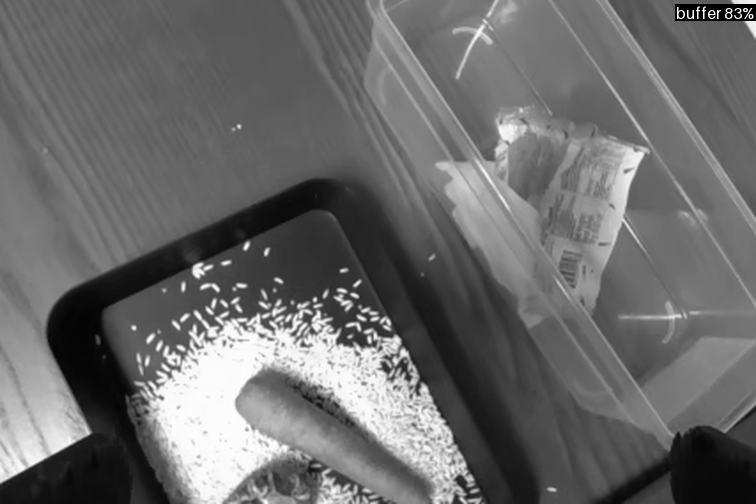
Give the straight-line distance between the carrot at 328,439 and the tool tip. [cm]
25.7

